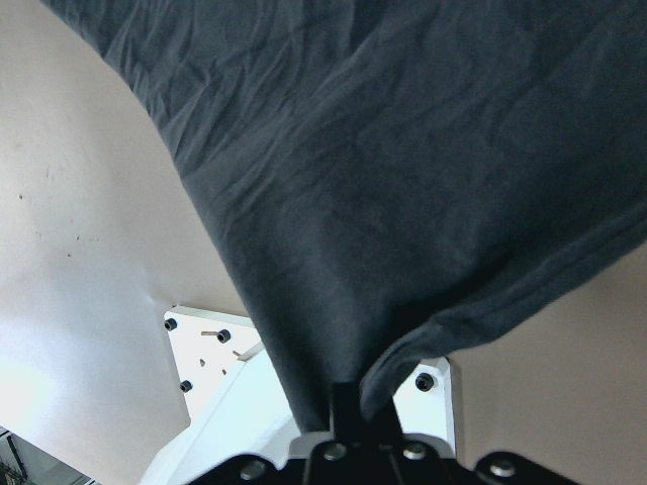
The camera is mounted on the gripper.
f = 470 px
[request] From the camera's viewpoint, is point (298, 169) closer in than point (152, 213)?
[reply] Yes.
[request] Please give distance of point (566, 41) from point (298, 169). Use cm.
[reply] 11.7cm.
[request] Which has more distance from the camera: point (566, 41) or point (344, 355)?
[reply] Point (344, 355).
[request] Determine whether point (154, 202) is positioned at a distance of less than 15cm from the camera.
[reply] No.
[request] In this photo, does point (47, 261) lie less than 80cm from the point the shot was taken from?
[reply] Yes.
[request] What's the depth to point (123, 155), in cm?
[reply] 37.7cm.
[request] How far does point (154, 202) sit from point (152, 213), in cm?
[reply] 1.2cm.
